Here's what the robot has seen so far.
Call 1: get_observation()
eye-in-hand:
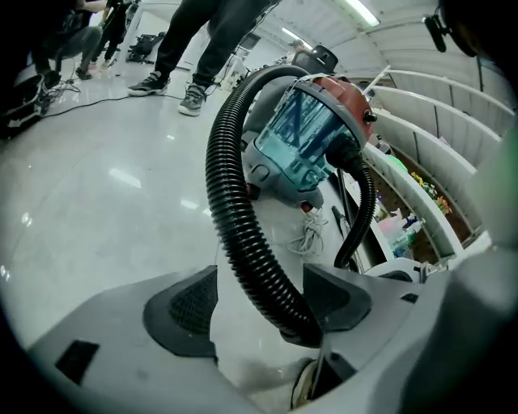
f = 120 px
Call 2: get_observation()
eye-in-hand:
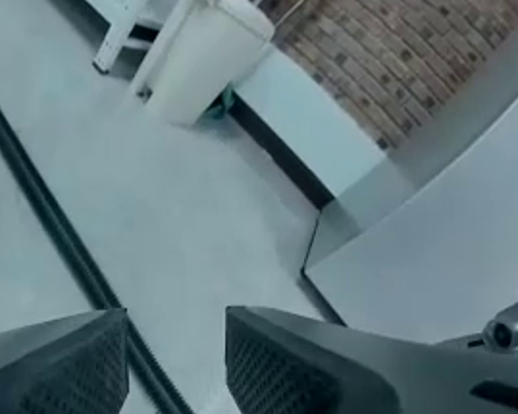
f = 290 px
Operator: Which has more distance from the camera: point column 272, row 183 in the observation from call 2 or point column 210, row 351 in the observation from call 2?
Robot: point column 272, row 183 in the observation from call 2
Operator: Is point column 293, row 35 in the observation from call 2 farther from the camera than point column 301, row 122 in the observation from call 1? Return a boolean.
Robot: true
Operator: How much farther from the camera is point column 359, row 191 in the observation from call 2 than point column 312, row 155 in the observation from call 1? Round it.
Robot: 73 cm
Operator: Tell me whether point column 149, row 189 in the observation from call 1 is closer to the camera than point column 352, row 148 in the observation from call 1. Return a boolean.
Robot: true
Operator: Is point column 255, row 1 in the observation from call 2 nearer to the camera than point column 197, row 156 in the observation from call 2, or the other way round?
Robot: point column 197, row 156 in the observation from call 2
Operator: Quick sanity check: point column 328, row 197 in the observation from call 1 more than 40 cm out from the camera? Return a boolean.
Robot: true
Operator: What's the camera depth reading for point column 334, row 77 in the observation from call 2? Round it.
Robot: roughly 114 cm
